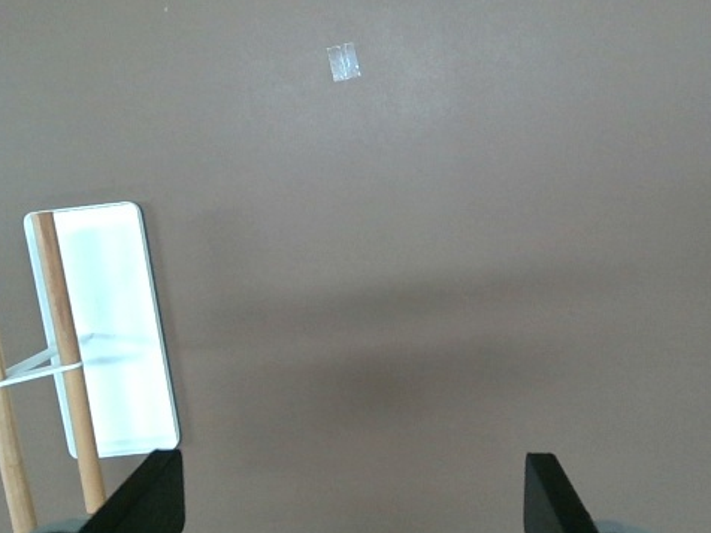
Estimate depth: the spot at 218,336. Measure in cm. around 55.6 cm
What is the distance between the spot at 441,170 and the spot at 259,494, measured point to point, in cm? around 36.0 cm
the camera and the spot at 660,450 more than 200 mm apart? yes
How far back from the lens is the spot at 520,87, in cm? around 49.4 cm
